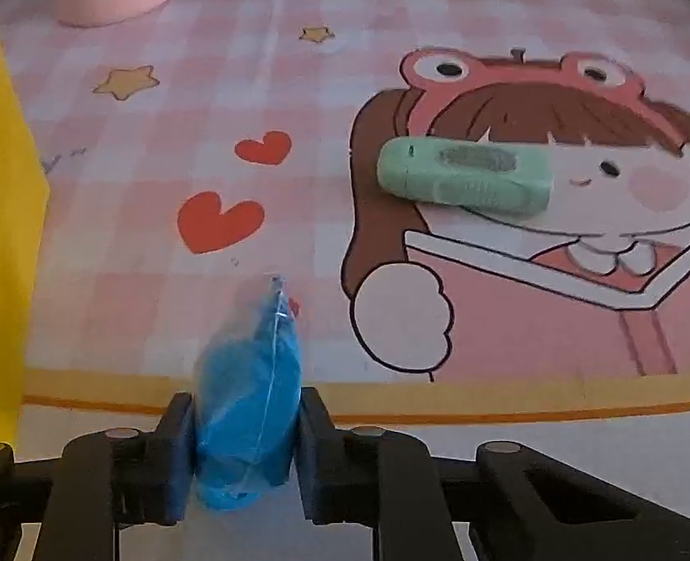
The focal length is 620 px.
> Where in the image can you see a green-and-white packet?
Not found
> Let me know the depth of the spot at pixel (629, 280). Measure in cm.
~22.0 cm
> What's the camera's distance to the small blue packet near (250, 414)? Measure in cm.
~11.5 cm
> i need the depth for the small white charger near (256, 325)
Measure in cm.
Small white charger not found
